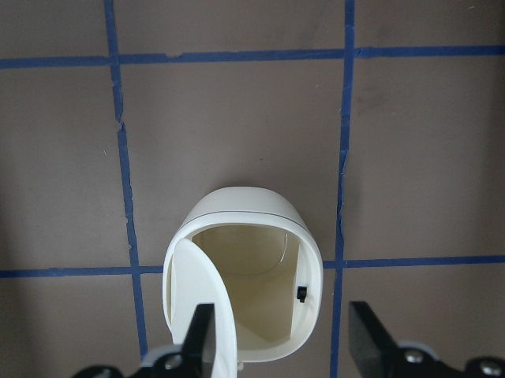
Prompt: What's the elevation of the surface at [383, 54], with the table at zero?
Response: Its height is 0 millimeters.

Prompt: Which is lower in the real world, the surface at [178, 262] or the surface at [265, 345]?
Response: It's the surface at [265, 345].

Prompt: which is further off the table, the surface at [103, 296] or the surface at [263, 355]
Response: It's the surface at [263, 355].

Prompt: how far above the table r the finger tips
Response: The drop is 261 millimeters.

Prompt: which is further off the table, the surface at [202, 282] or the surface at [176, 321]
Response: The surface at [202, 282] is higher.

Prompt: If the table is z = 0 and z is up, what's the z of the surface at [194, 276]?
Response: Its height is 152 millimeters.

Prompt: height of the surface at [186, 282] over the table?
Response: It's 145 millimeters up.

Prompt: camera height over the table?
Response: It's 401 millimeters up.

